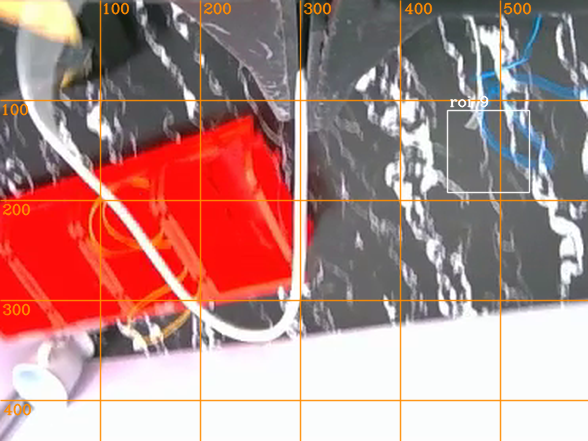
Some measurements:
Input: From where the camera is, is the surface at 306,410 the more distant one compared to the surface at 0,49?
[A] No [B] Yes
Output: B
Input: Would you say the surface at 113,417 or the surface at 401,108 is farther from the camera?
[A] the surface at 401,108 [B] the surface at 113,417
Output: B
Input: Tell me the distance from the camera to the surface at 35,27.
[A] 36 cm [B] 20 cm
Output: A
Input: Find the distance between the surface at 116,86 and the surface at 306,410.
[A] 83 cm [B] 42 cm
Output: B
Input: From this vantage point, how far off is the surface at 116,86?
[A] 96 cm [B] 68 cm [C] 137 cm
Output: B
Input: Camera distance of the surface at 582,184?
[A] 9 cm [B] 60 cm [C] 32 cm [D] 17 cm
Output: B
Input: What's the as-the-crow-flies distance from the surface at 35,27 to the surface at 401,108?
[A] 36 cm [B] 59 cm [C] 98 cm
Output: A
